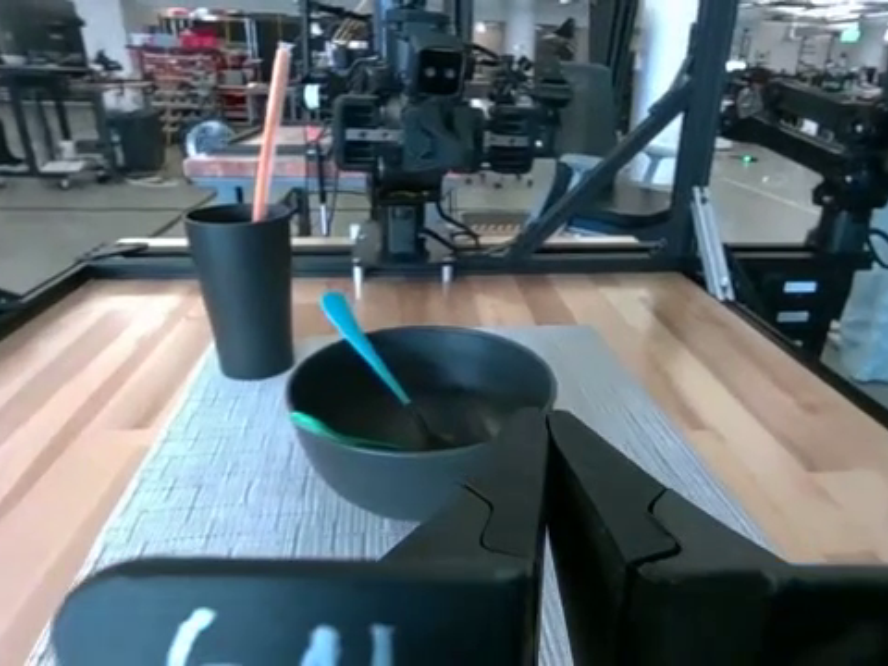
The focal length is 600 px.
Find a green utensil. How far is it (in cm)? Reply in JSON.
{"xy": [306, 422], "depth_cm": 29.3}
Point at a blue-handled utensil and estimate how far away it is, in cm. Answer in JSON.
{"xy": [335, 306], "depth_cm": 39.1}
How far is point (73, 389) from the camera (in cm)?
47.2
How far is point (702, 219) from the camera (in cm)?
74.8
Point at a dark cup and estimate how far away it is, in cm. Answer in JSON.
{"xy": [241, 248], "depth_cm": 44.0}
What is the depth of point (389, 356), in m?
0.402
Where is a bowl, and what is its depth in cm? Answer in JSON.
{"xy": [470, 376], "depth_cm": 40.7}
